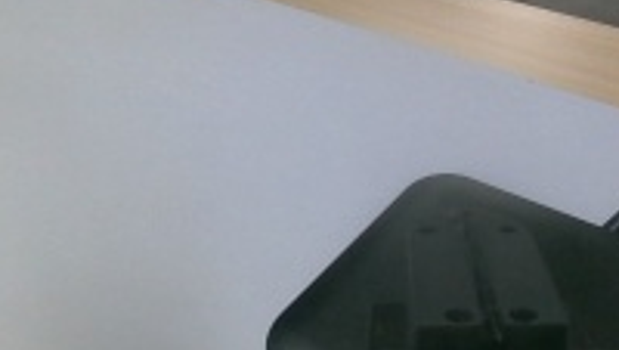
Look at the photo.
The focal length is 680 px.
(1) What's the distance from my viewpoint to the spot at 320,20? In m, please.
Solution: about 0.33 m
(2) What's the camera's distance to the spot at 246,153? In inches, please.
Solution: about 10 in
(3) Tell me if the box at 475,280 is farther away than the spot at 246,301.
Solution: no
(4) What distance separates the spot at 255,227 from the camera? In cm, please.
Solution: about 22 cm
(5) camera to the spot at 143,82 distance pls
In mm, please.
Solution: about 300 mm
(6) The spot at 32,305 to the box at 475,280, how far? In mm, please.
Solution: about 160 mm
